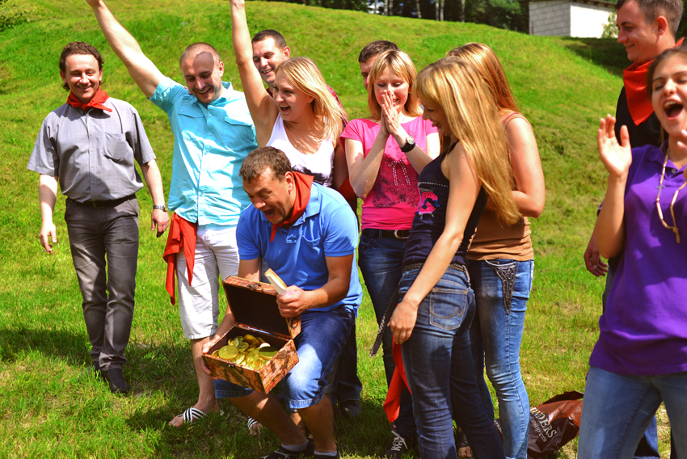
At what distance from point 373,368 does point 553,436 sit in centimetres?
186

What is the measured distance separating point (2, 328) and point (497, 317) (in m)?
4.81

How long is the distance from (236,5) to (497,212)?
2266 mm

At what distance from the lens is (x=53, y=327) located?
230 inches

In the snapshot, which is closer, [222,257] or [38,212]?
[222,257]

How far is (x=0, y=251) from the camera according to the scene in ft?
27.2

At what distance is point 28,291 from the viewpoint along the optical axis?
276 inches

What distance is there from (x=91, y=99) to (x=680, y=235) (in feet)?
14.2

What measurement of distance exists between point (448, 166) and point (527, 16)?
5935cm

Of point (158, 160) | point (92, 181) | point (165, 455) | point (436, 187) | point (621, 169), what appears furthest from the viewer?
point (158, 160)

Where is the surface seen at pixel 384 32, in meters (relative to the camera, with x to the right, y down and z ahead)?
(1.38, -6.61, 20.28)

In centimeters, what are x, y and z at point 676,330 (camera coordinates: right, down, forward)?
(120, 37, 215)

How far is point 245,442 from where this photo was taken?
4125 mm

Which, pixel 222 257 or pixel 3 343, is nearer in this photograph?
pixel 222 257

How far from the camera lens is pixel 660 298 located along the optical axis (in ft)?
7.24

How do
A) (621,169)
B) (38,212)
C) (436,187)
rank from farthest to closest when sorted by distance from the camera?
(38,212), (436,187), (621,169)

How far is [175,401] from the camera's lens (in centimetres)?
463

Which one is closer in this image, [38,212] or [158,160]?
[38,212]

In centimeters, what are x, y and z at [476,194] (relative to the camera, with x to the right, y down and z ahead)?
(62, -16, 277)

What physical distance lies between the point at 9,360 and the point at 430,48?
16.7 m

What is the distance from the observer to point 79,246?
16.0 ft

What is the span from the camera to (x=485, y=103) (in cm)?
285

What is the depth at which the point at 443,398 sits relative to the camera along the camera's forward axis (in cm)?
283
